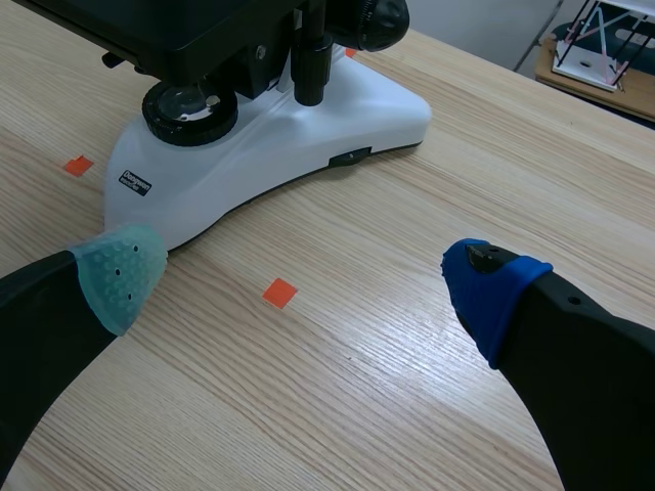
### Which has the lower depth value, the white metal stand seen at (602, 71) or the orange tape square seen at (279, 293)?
orange tape square

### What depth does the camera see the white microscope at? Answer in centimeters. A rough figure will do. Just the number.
30

